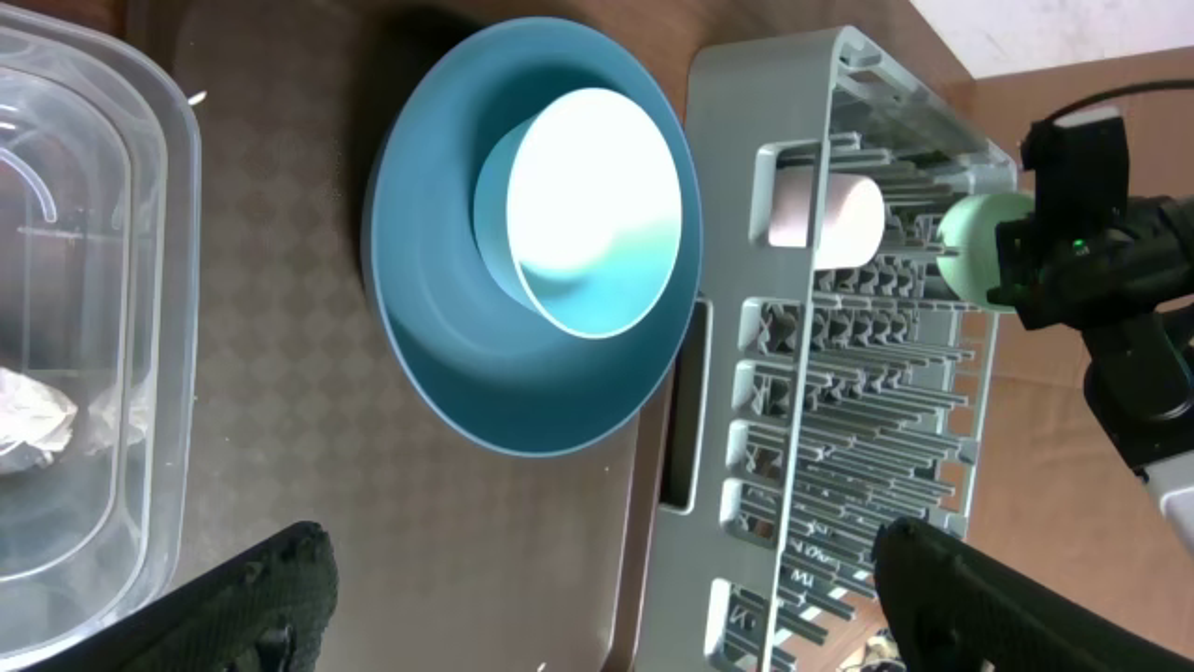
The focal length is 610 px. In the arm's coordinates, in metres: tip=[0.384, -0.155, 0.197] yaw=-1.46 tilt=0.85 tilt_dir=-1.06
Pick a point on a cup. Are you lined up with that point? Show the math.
Cup: pixel (579, 213)
Spot straight below the gripper: (219, 363)
Error right in the image ≈ 0.184 m
Error up in the image ≈ 0.062 m
Image right, in the arm's axes = (cos(yaw), sin(yaw)) = (cos(-1.46), sin(-1.46)) = (0.111, -0.994)
Image up, in the arm's axes = (-sin(yaw), cos(yaw)) = (0.994, 0.111)
Move = error right × image right + error up × image up = 0.184 × (0.111, -0.994) + 0.062 × (0.994, 0.111) = (0.082, -0.176) m
New position = tip + move = (0.384, -0.155) + (0.082, -0.176) = (0.466, -0.331) m
Distance to move = √(0.082² + (-0.176)²) = 0.194 m
Lined up (within 0.02 m)? 0.194 ≥ 0.02, so no
